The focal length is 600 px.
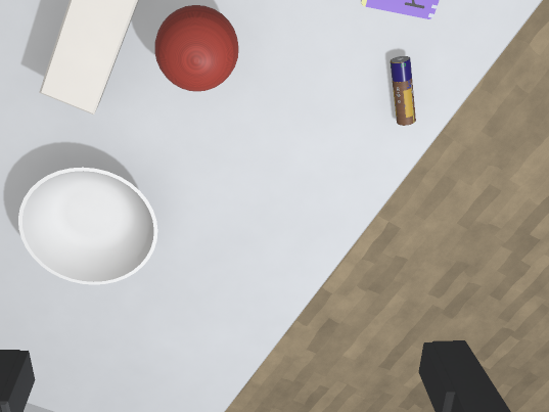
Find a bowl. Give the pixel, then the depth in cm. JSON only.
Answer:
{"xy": [88, 226], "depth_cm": 48.6}

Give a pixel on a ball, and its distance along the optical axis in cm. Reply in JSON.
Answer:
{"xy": [196, 48], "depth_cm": 37.1}

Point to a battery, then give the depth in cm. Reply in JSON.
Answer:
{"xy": [403, 90], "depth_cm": 44.5}

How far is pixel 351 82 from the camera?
45.2 centimetres

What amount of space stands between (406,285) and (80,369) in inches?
40.04

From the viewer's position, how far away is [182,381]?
58.8cm

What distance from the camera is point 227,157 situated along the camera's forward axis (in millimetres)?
473

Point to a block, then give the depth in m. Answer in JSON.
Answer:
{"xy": [95, 26], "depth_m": 0.381}

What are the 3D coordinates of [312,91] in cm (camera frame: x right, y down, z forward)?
(2.8, -8.7, 45.3)

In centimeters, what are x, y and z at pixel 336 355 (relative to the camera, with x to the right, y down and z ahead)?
(15.7, 38.0, 154.4)

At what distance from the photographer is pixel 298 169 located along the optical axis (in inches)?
19.05

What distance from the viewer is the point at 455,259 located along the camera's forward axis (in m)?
1.427

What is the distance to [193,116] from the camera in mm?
452

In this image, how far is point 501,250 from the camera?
1.428 metres

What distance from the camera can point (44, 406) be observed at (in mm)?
587
